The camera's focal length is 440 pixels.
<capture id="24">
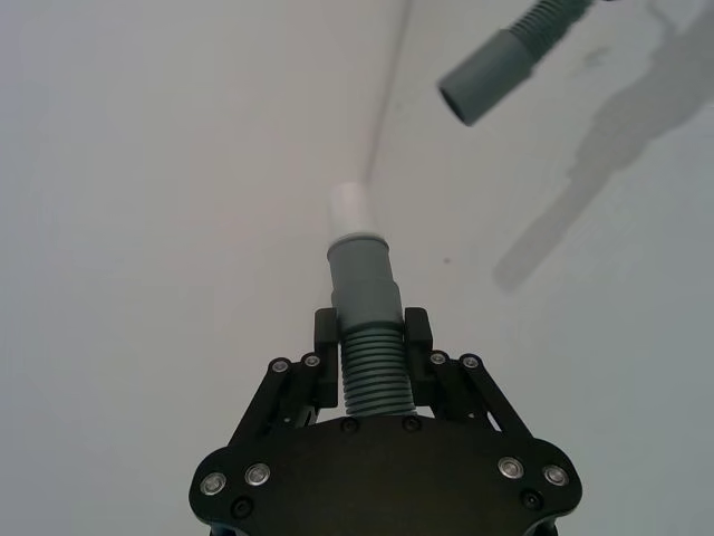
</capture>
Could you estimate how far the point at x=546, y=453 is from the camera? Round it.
About 9 cm
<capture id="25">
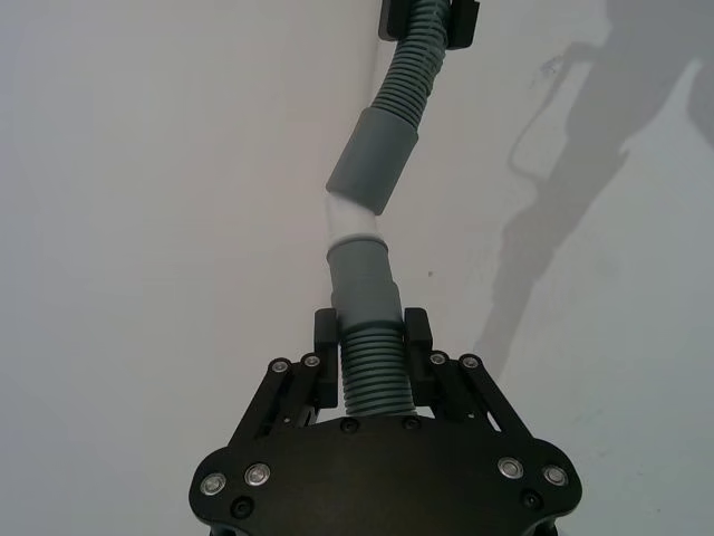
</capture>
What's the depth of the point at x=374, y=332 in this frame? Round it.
About 15 cm
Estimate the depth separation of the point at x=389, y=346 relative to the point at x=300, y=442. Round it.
About 4 cm
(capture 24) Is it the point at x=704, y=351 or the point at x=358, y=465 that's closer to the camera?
The point at x=358, y=465
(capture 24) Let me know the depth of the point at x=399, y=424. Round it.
About 10 cm
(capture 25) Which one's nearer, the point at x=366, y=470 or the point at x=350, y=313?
The point at x=366, y=470
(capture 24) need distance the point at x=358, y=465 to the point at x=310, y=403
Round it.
About 4 cm
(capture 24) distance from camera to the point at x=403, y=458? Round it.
About 9 cm
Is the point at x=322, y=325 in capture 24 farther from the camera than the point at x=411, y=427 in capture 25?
Yes
